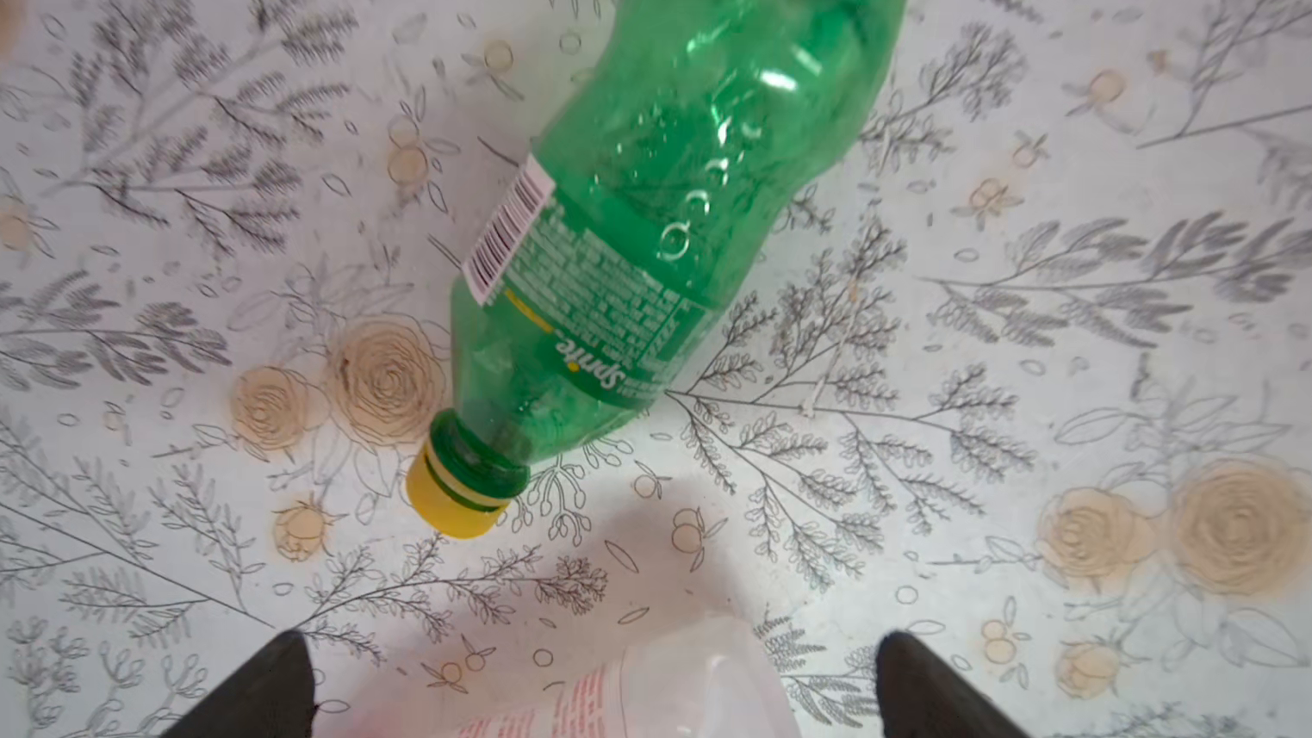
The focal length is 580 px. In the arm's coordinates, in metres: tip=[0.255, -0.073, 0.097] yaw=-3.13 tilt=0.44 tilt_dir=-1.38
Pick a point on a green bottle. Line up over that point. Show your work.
Green bottle: at (722, 102)
Going straight down, the gripper lands at: (617, 494)
Gap right in the image ~ 0.023 m
Gap up in the image ~ 0.093 m
Image right, in the arm's axes = (cos(yaw), sin(yaw)) = (cos(-3.13), sin(-3.13)) = (-1.000, -0.012)
Image up, in the arm's axes = (-sin(yaw), cos(yaw)) = (0.012, -1.000)
Move = gap right * image right + gap up * image up = 0.023 * (-1.000, -0.012) + 0.093 * (0.012, -1.000) = (-0.022, -0.093) m
Goal = tip + move = (0.255, -0.073) + (-0.022, -0.093) = (0.233, -0.166) m
Length of the move = sqrt((-0.022)**2 + (-0.093)**2) = 0.096 m
Already lined up (within 0.02 m)? 0.096 >= 0.02, so no
